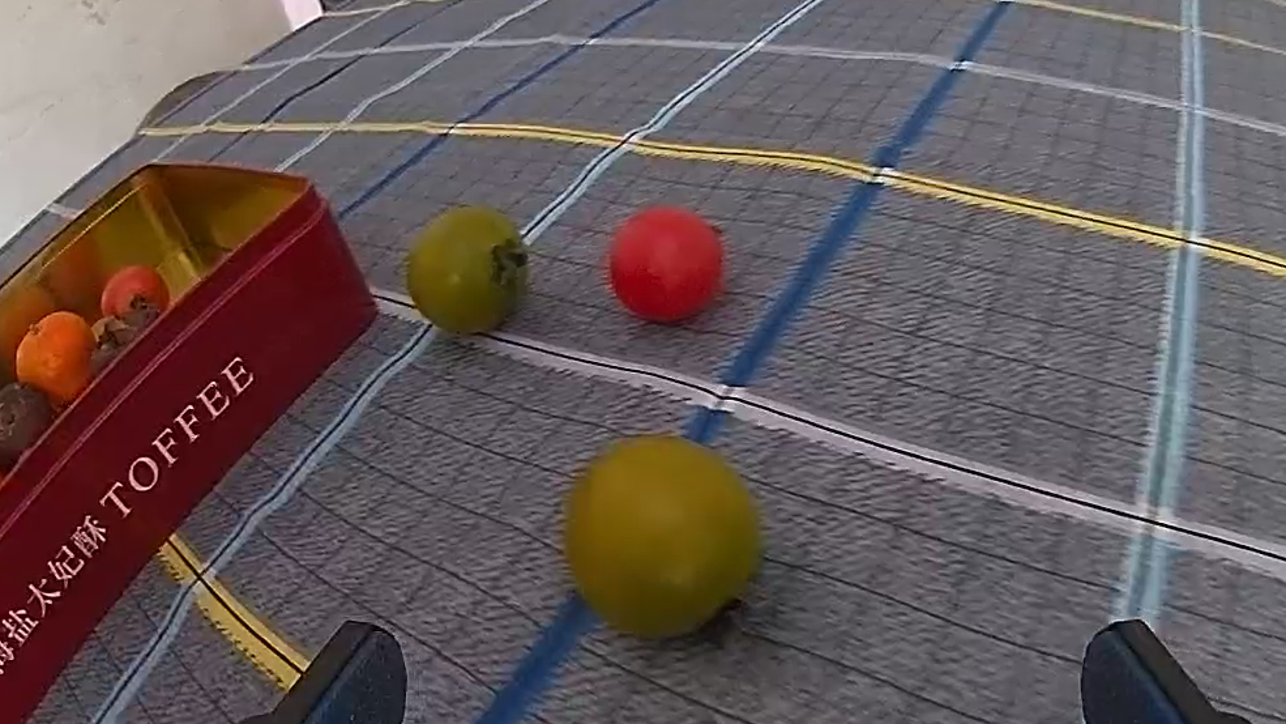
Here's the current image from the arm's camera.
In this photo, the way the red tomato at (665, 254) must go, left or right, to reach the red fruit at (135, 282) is left.
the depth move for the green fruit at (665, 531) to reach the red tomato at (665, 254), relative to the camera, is farther
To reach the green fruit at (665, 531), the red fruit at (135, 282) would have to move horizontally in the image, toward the right.
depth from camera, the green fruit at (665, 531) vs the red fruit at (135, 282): closer
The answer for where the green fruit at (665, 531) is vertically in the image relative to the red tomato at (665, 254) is down.
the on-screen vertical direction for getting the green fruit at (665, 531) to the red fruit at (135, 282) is up
